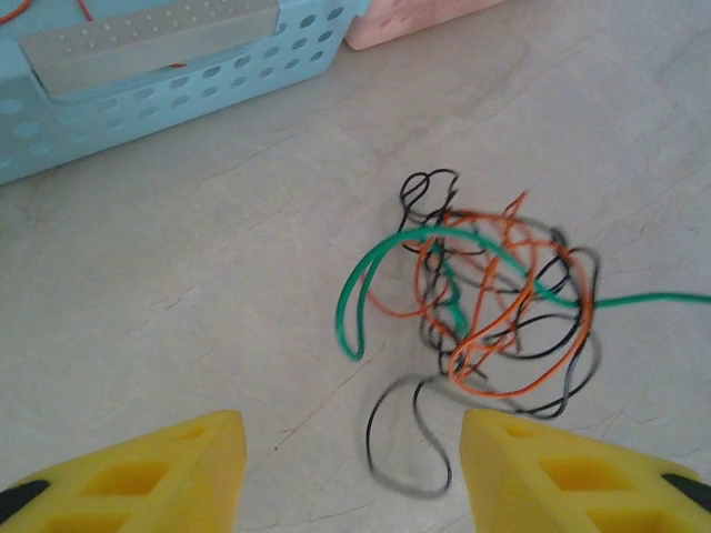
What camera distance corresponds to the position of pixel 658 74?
1.104ft

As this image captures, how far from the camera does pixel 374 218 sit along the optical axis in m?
0.237

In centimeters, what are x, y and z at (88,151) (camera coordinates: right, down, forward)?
(-11.5, -5.1, 19.1)

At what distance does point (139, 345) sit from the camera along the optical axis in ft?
0.622

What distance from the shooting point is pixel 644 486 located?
2.38 inches

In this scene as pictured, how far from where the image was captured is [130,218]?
20.0cm

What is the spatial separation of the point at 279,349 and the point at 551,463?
15.3cm

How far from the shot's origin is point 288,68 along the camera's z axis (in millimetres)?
217

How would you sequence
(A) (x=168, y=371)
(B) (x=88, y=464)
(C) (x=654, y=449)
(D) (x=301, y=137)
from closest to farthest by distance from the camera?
(B) (x=88, y=464) < (A) (x=168, y=371) < (D) (x=301, y=137) < (C) (x=654, y=449)

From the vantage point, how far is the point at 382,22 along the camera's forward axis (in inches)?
9.24

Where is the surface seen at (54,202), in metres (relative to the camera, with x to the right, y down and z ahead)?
(-0.131, -0.029, 0.192)

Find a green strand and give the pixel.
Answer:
(378, 261)

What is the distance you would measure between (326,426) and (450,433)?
2.59 inches

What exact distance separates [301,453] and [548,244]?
18.2 centimetres

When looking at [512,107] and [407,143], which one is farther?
[512,107]

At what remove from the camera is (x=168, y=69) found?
0.165 metres

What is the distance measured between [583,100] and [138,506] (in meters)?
0.349

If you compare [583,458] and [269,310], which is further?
[269,310]
